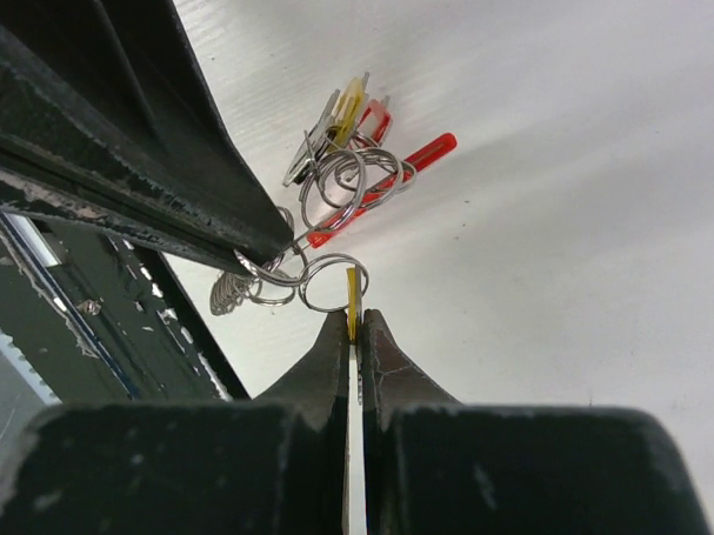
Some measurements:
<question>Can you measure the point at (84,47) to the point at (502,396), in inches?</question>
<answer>11.0 inches</answer>
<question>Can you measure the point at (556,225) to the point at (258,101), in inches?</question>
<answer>6.5 inches</answer>
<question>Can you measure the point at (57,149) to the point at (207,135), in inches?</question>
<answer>1.5 inches</answer>
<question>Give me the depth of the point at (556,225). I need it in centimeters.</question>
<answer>23.9 centimeters</answer>
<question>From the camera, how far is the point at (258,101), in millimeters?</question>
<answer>227 millimeters</answer>
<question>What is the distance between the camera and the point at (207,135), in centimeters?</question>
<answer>10.6 centimeters</answer>
